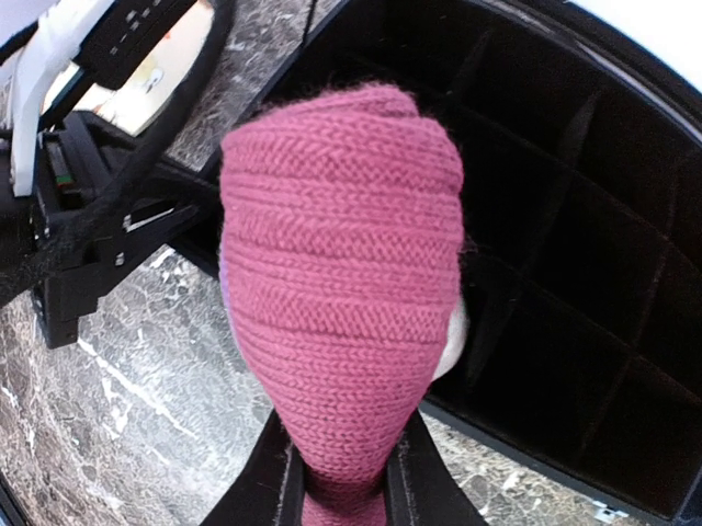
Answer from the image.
point (x=15, y=198) depth (from camera): 3.5 inches.
point (x=161, y=490) depth (from camera): 8.9 inches.
point (x=373, y=498) depth (from camera): 1.7 inches.
point (x=192, y=429) depth (from camera): 9.2 inches.
point (x=654, y=286) depth (from camera): 6.9 inches.
point (x=51, y=359) depth (from camera): 10.0 inches.
point (x=15, y=198) distance from point (x=51, y=359): 9.6 inches.
